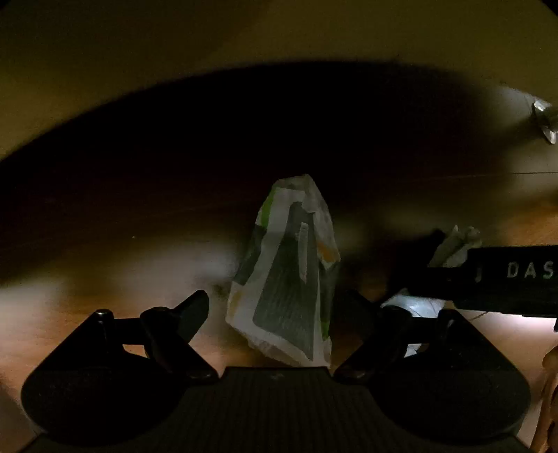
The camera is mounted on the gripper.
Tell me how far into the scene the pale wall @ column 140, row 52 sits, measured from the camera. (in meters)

0.190 m.

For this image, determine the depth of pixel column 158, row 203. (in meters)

0.183 m.

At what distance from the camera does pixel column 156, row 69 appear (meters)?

0.190 m.

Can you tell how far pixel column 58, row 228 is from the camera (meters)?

0.178 m.

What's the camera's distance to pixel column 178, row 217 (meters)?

0.184 m.

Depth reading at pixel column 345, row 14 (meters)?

0.200 m.

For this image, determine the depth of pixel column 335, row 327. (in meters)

0.187 m.

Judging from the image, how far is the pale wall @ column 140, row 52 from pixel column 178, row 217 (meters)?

0.185 m.

